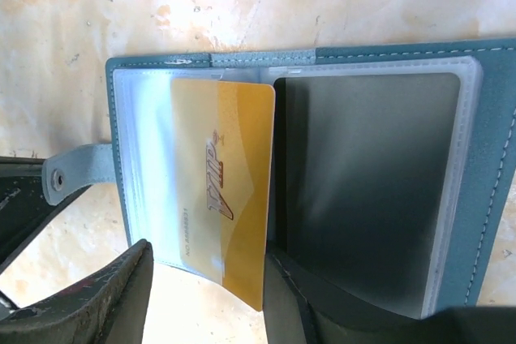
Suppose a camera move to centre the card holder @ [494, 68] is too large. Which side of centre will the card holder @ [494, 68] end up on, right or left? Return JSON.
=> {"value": "left"}
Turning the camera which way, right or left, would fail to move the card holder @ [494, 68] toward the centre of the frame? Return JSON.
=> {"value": "left"}
